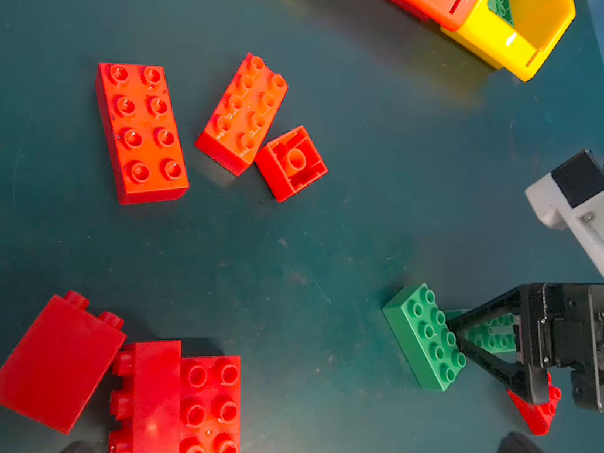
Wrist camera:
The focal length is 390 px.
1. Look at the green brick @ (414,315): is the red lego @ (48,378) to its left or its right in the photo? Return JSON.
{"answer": "left"}
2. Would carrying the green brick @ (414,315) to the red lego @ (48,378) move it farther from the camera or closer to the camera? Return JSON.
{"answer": "closer"}
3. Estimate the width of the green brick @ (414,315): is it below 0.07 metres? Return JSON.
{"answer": true}
